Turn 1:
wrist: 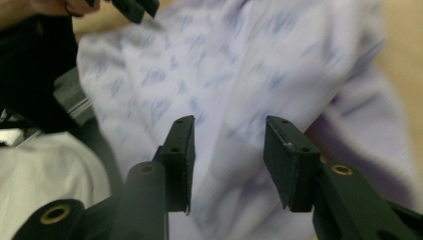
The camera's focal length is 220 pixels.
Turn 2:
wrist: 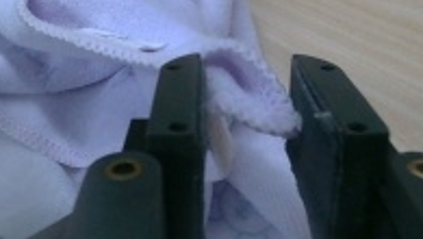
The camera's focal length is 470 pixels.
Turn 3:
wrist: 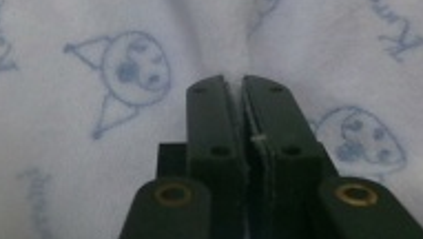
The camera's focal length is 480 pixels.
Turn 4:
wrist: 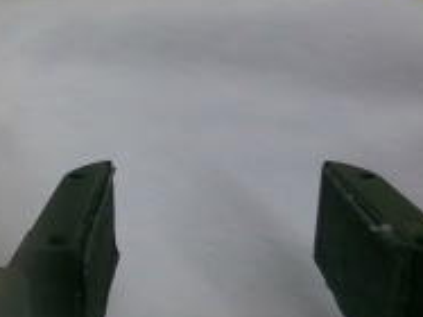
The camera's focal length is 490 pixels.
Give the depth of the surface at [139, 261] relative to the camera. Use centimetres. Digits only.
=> 15.7
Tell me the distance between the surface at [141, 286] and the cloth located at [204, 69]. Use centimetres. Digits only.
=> 9.1
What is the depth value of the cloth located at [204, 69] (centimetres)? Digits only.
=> 19.8
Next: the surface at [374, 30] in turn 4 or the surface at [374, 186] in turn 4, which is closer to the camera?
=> surface at [374, 186] in turn 4
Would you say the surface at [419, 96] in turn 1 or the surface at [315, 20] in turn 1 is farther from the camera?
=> surface at [419, 96] in turn 1
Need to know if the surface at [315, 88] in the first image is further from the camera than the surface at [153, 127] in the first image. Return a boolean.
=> False
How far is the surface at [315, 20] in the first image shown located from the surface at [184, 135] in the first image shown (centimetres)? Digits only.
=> 9.5
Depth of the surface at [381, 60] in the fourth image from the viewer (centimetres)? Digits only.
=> 18.5
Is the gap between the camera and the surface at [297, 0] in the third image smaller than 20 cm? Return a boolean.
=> True
